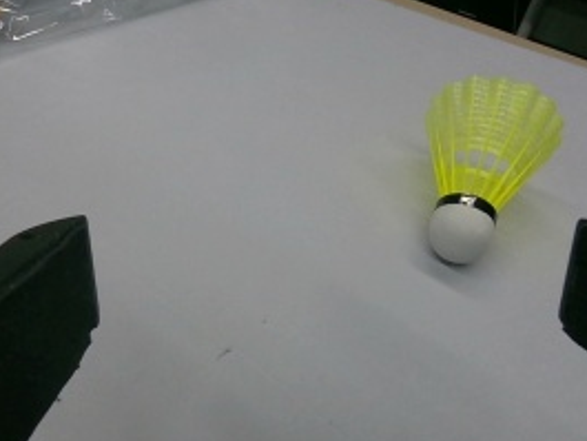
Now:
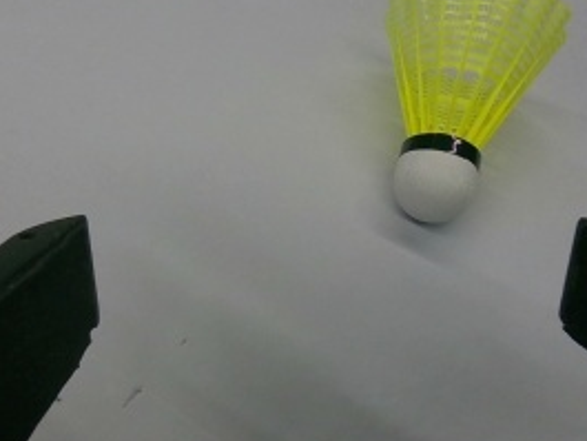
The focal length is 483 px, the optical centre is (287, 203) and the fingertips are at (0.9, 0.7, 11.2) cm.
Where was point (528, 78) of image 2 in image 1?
[533, 164]
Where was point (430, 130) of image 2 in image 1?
[459, 190]
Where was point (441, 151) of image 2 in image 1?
[468, 206]
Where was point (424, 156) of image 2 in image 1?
[454, 209]
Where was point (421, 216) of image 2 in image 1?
[449, 255]
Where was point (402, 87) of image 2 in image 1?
[437, 162]
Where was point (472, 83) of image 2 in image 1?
[492, 161]
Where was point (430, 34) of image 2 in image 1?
[461, 125]
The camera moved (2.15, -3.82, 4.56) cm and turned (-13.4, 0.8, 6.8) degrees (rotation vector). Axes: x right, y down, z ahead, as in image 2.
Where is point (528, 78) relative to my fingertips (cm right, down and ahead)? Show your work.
Match in image 1: (533, 164)
Lens distortion: small
Corrected for the turn = (533, 164) rotated by (13.4, -0.8, -6.8) degrees = (524, 16)
Shift in y = 16 − 78 = -62 px
Pixels from centre = 16 − 203 = -187 px
Depth = (focal length × move down − pixels from centre × move ahead) ÷ shift = (483 × (-3.82) − (-187) × 4.56) ÷ (-62) = (-1845.06 − (-852.72)) ÷ (-62) = -992.34 ÷ (-62) = 16.0 cm
Right of the camera = (x − centre x) × depth ÷ focal length = (528 − 287) × 16.0 ÷ 483 = 8.0 cm
Down from the camera = (y − centre y) × depth ÷ focal length = (78 − 203) × 16.0 ÷ 483 = -4.1 cm
Offset = (right, down, depth) − fingertips = (8.0, -4.1, 16.0) − (0.9, 0.7, 11.2) = (7.1, -4.8, 4.8) cm
Is that point where the fingertips would close? no
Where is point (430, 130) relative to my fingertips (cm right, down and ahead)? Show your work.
Match in image 1: (459, 190)
Lens distortion: small
Corrected for the turn = (459, 190) rotated by (13.4, -0.8, -6.8) degrees = (448, 54)
Shift in y = 54 − 130 = -76 px
Pixels from centre = 54 − 203 = -149 px
Depth = (focal length × move down − pixels from centre × move ahead) ÷ shift = (483 × (-3.82) − (-149) × 4.56) ÷ (-76) = (-1845.06 − (-679.44)) ÷ (-76) = -1165.62 ÷ (-76) = 15.3 cm
Right of the camera = (x − centre x) × depth ÷ focal length = (430 − 287) × 15.3 ÷ 483 = 4.5 cm
Down from the camera = (y − centre y) × depth ÷ focal length = (130 − 203) × 15.3 ÷ 483 = -2.3 cm
Offset = (right, down, depth) − fingertips = (4.5, -2.3, 15.3) − (0.9, 0.7, 11.2) = (3.6, -3.0, 4.1) cm
Is that point where the fingertips would close? no
